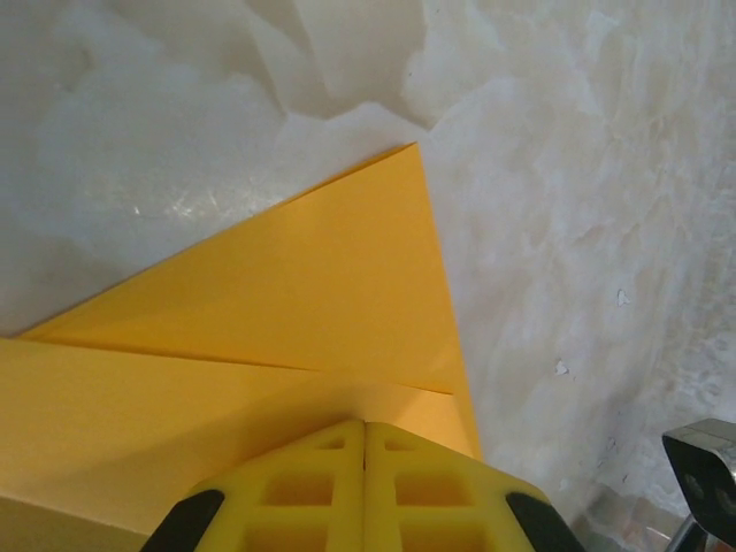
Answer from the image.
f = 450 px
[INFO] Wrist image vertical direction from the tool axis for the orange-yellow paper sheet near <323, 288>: Up.
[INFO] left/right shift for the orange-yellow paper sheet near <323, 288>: Left 7 millimeters.
